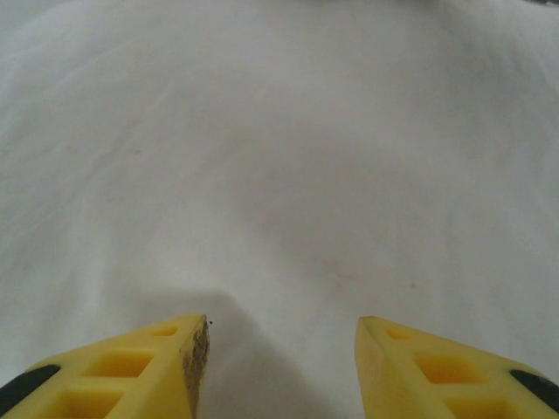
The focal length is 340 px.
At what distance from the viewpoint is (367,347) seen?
85mm

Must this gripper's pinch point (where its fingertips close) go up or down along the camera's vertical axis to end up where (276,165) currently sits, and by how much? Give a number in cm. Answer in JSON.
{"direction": "up", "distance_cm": 5.1}

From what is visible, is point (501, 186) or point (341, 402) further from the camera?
point (501, 186)

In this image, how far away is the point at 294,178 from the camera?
13.5 cm

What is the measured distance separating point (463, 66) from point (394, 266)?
0.135m

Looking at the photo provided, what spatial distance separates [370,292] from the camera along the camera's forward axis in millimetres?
116

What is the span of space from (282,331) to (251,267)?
0.023 meters

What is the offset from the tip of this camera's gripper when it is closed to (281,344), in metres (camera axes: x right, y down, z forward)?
(0.000, 0.007, 0.010)

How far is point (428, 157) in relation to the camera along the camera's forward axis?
0.152 metres

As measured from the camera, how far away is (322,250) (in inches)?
4.79

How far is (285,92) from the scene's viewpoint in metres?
0.159

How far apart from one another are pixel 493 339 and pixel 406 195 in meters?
0.059

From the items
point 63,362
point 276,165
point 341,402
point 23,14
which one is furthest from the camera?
point 23,14

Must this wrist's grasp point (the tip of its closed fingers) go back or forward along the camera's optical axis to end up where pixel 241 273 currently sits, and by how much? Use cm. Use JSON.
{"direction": "forward", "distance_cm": 1.9}

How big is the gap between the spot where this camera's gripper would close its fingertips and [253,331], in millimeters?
15

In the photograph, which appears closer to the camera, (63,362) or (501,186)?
(63,362)

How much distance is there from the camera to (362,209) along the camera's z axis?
0.435 feet

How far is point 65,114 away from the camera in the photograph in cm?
13.5

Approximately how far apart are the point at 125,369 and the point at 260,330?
4.2 centimetres

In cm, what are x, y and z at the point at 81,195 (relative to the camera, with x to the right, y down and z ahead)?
(-6.9, -0.5, 11.9)

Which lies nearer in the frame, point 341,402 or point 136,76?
point 341,402

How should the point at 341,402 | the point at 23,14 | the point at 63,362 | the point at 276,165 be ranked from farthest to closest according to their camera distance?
the point at 23,14
the point at 276,165
the point at 341,402
the point at 63,362

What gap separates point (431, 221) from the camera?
13.5cm

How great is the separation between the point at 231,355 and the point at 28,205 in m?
0.084

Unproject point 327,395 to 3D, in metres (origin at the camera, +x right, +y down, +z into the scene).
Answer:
(0.015, 0.054, 0.099)

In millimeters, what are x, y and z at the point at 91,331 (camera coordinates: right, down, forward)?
(-54, 35, 98)

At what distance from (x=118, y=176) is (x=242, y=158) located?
0.152 feet
